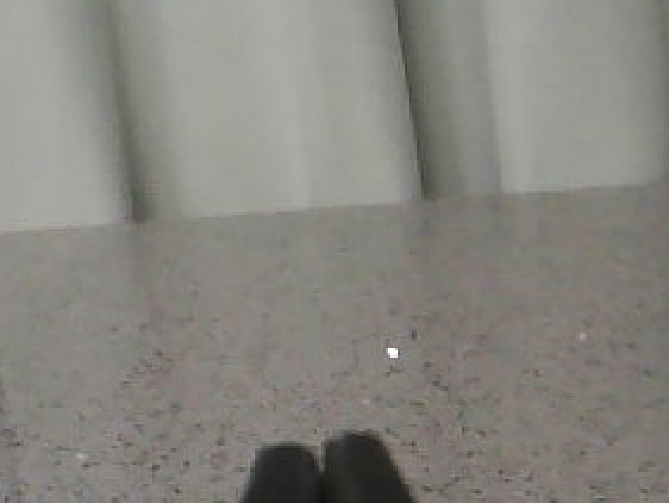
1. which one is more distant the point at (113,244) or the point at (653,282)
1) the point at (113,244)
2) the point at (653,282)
1) the point at (113,244)
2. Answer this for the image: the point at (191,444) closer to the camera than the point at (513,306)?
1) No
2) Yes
2) Yes
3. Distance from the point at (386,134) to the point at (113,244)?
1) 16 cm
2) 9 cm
1) 16 cm
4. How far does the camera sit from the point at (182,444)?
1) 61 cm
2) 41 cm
2) 41 cm
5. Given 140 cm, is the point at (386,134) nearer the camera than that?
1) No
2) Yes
2) Yes
